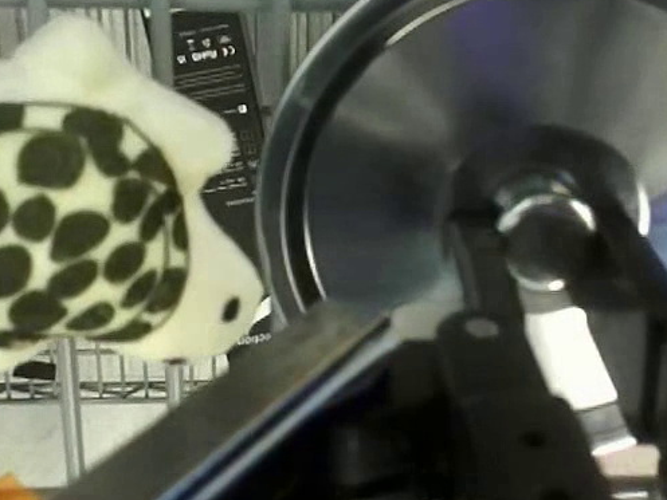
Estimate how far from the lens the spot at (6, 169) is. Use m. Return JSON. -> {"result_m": 0.142}
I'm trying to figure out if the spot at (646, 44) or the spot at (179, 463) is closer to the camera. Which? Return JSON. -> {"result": "spot at (179, 463)"}
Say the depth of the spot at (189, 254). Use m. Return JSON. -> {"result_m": 0.160}
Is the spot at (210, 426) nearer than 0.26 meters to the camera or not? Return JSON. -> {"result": true}
